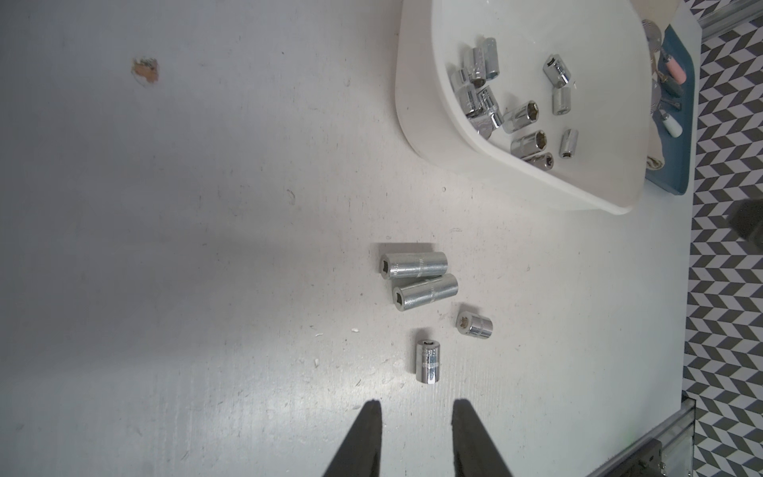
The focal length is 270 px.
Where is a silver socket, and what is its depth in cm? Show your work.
Pixel: (427, 264)
Edge pixels: (379, 266), (447, 264)
Span in pixels = √((447 − 379)² + (266 − 264)²) = 68 px
Physical span ≈ 5.1 cm
Distance = focal length × physical span / span in pixels = 270 × 5.1 / 68 = 20.2 cm
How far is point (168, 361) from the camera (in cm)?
13.0
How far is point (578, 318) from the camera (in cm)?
32.2
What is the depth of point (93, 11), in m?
0.116
